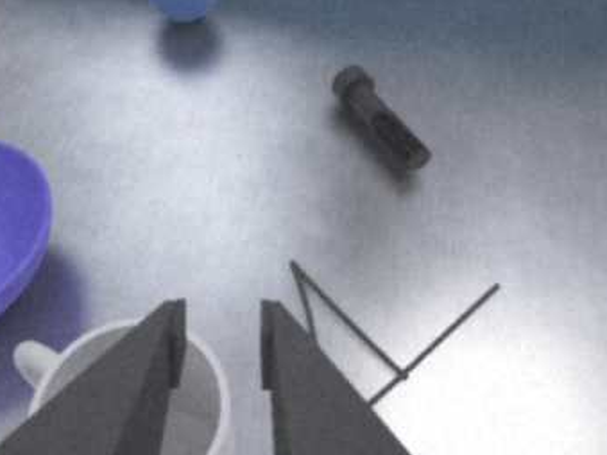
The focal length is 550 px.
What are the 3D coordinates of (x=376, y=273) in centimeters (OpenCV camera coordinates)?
(4.4, 2.8, 35.3)

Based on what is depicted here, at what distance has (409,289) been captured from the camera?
0.35 m

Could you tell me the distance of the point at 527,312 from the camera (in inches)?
13.53

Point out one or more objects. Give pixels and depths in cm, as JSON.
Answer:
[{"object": "bolt", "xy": [378, 115], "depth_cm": 41.7}]

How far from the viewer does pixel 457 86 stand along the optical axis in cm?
48.3

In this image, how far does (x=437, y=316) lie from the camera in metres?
0.34

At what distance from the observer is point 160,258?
0.35 m

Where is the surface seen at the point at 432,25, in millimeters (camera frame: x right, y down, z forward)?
(122, -196, 545)

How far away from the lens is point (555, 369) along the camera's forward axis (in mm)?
322

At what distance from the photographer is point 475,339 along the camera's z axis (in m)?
0.33

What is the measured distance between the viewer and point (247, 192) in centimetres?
38.9
